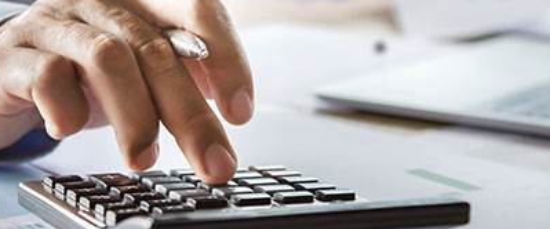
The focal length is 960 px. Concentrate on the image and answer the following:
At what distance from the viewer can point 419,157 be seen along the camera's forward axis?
2.08 ft

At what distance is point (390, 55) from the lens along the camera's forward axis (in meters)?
0.96

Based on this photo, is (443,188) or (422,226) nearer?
(422,226)

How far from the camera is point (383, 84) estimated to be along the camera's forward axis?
2.65ft

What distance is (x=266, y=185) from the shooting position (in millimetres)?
453

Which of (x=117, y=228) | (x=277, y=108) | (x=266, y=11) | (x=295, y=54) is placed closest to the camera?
(x=117, y=228)

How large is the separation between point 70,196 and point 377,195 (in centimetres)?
19

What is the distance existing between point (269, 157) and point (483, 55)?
37 cm

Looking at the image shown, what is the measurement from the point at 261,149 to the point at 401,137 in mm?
111

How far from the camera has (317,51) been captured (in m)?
0.99

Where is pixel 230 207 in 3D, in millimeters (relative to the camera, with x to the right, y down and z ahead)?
(-19, 40, 419)

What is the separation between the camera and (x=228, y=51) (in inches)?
20.1

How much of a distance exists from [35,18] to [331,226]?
269mm

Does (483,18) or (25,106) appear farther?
(483,18)

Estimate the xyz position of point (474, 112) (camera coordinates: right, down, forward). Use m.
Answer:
(0.15, 0.00, 0.72)

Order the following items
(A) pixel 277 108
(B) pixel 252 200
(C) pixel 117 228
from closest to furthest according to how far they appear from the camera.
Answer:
(C) pixel 117 228 → (B) pixel 252 200 → (A) pixel 277 108

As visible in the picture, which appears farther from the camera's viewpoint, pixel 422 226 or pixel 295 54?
pixel 295 54

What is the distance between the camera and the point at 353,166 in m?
0.61

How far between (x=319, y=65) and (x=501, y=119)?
26 centimetres

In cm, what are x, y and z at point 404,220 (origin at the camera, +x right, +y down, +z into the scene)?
(5, 4, 38)

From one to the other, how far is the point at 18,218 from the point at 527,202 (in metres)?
0.28

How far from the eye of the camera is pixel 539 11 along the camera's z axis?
3.46ft

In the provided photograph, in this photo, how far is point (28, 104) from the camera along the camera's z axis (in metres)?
0.56
